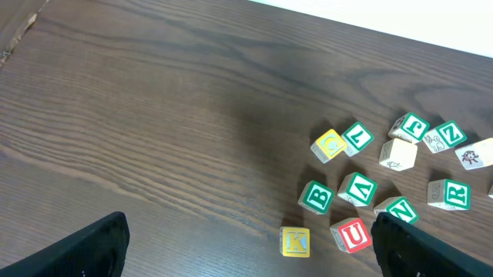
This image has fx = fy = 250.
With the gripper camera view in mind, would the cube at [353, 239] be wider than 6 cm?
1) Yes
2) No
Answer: 2)
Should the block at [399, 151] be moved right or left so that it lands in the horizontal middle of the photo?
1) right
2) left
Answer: 2)
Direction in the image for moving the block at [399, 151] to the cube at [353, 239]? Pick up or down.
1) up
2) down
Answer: 2)
